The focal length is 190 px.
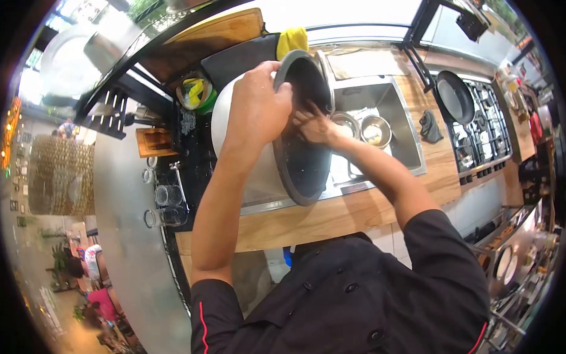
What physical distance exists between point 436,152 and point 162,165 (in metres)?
1.100

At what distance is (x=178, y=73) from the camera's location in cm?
55.3

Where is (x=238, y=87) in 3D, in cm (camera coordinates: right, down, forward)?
(-6.0, -12.1, 22.6)

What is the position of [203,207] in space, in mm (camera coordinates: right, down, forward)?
(-119, 45, 260)

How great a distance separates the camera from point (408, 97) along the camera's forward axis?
0.564 metres

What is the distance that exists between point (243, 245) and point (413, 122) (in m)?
0.785

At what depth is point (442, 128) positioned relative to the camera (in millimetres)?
533

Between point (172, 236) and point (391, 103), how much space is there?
3.523 feet

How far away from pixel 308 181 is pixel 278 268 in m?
1.091

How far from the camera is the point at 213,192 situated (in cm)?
24.5

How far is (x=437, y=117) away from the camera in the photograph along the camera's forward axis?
21.40 inches

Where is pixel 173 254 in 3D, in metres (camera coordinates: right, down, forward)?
(-0.465, 0.328, 0.640)

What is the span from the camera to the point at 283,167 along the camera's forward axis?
1.004ft

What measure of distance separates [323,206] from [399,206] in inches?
11.50

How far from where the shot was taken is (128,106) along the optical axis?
489 mm

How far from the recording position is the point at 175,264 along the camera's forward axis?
2.078 feet

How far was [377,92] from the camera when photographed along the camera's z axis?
2.231 ft

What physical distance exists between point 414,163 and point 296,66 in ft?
1.882
